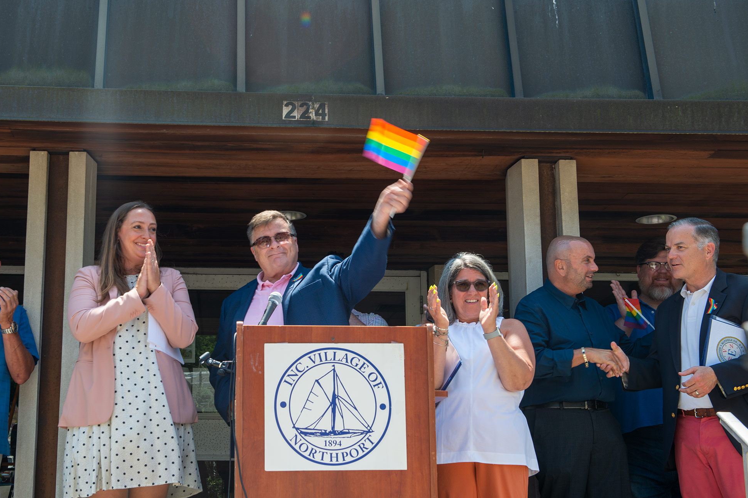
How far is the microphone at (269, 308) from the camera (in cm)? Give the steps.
Edges: (277, 292), (264, 325)
Real size across the line of sight ≈ 11.7 cm
Apparent size = √((277 − 264)² + (325 − 292)²) = 35 px
Focal length ≈ 770 px
Depth = focal length × real size / apparent size = 770 × 11.7 / 35 = 257.4 cm
